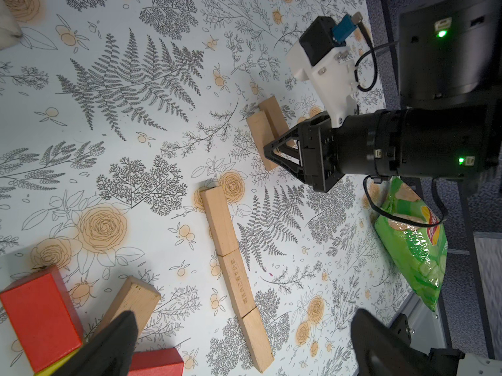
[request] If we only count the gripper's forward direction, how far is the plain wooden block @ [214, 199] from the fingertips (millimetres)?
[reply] The plain wooden block @ [214, 199] is 164 mm ahead.
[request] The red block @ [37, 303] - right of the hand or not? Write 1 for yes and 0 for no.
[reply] 0
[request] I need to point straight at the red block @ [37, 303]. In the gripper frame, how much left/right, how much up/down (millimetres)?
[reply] The in-plane displacement from the gripper axis to the red block @ [37, 303] amounts to 146 mm left and 48 mm down.
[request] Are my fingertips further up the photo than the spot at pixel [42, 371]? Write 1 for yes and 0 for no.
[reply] 1.
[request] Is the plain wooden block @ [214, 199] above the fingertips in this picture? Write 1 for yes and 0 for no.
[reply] 1.
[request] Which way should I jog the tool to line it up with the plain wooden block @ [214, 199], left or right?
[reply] It's left for the plain wooden block @ [214, 199].
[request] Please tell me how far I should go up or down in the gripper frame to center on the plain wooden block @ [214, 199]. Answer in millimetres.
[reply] The TCP, moving up or down in the gripper's frame to center on the plain wooden block @ [214, 199], needs to go 33 mm down.
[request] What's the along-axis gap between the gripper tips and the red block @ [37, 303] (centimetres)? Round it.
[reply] Roughly 5 cm ahead of the tips.
